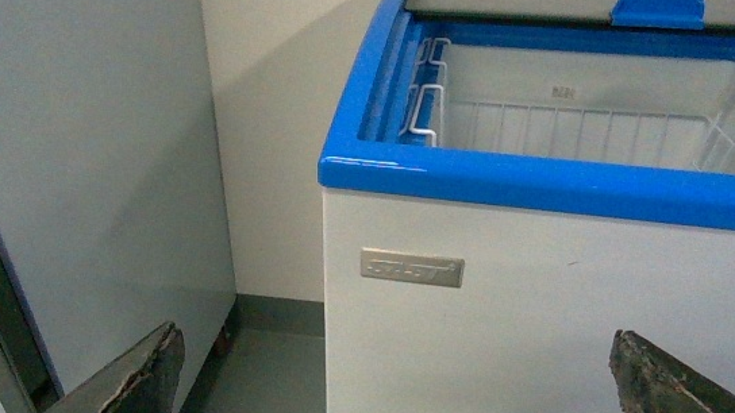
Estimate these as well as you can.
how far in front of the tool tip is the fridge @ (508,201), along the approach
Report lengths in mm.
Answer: 215
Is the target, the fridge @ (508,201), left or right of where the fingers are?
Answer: right
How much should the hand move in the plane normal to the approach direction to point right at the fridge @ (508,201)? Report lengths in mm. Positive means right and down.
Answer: [89, 78]
